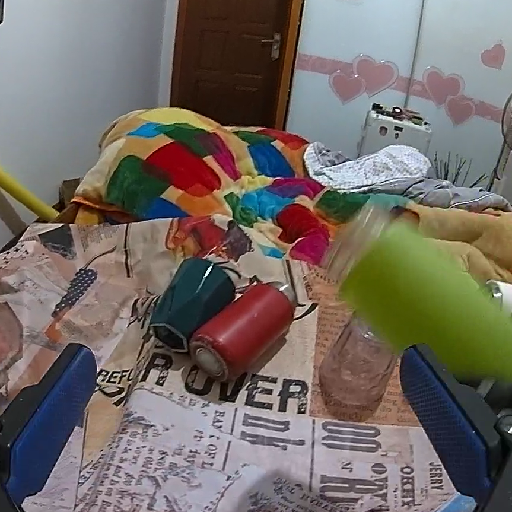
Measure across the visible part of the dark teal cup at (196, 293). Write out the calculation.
True size ≈ 10.5 cm
Edge pixels: (156, 339), (222, 265)
Apparent size = √((222 − 156)² + (339 − 265)²) = 99 px
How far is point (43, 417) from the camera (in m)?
0.073
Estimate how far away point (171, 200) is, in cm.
71.7
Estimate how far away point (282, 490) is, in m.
0.250
